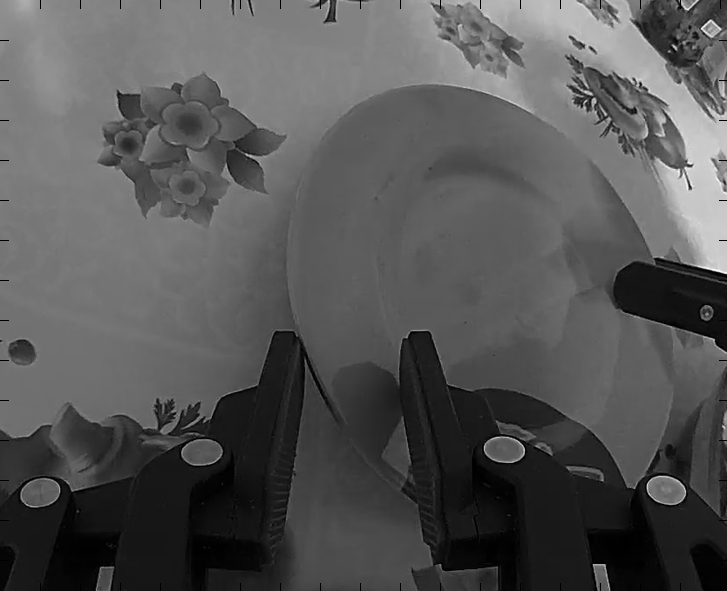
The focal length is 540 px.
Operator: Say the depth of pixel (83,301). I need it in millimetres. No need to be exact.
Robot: 133
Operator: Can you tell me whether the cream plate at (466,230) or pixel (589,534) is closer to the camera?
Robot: pixel (589,534)
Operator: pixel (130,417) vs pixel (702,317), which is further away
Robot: pixel (702,317)
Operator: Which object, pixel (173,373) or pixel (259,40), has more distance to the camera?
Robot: pixel (259,40)
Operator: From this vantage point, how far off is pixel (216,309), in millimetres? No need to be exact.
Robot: 149
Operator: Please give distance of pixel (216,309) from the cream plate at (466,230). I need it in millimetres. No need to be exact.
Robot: 80
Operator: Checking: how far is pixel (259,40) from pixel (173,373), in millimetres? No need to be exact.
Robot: 132
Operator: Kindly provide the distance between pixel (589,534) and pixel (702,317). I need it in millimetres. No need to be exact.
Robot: 113
